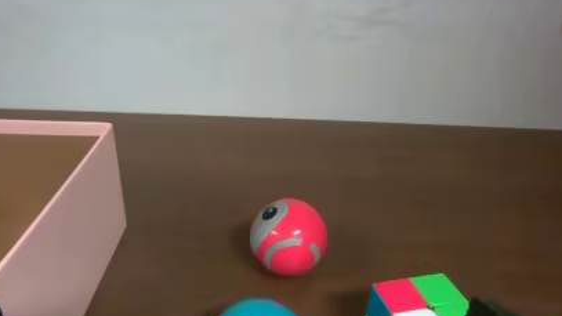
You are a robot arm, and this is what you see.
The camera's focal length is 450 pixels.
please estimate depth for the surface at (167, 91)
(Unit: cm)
Approximately 62.4 cm.
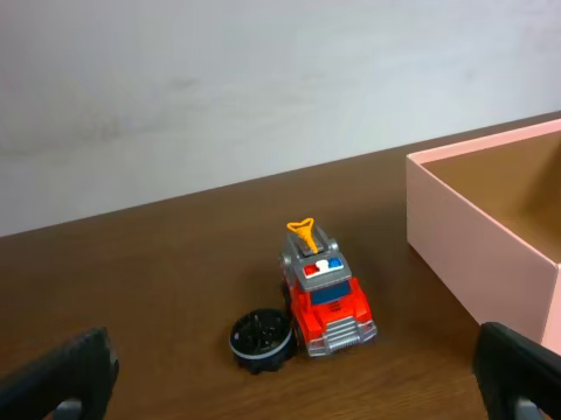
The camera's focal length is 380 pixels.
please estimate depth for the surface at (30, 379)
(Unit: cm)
Approximately 6.9 cm.
